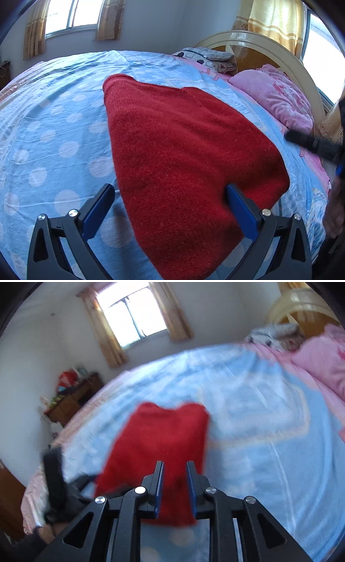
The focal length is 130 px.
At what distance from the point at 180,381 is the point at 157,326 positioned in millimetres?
1740

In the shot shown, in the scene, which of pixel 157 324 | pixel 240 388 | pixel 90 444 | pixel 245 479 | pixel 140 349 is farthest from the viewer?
pixel 140 349

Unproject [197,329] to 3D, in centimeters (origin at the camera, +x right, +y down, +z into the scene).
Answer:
(34.9, -147.9, 151.8)

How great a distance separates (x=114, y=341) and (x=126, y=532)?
2.462m

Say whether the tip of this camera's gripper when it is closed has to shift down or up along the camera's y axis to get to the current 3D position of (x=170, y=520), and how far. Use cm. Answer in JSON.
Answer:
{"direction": "down", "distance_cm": 8.8}

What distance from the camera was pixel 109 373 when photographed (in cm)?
204.6

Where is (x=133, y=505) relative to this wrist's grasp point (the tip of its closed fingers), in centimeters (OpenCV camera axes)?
(-2.3, 0.5, -6.6)

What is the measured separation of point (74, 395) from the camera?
165.9cm

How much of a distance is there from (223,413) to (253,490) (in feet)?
0.670

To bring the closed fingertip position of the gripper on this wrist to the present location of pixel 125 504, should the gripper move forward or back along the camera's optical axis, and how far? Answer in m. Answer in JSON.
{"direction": "back", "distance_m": 0.066}

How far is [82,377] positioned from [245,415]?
2849 millimetres

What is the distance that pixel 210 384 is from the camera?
1.462 feet

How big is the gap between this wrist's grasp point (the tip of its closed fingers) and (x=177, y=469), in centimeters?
6.6

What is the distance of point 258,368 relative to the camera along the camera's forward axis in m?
0.430

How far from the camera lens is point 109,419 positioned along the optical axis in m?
0.531

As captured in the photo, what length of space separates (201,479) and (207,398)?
326mm

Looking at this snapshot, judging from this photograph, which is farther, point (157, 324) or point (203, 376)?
point (157, 324)

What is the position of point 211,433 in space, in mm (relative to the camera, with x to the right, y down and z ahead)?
(83, 6, 276)

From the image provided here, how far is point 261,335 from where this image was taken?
0.682m

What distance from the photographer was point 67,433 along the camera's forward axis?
0.656 m

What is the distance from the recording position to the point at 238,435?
245 mm

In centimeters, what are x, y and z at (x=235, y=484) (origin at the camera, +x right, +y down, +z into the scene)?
(9.5, 8.2, 17.6)

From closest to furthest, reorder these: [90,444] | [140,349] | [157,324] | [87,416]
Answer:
[90,444] < [87,416] < [157,324] < [140,349]

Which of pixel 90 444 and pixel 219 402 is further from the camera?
pixel 90 444

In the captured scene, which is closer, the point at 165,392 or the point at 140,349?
the point at 165,392

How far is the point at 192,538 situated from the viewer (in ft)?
0.436

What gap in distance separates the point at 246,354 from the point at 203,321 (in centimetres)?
138.6
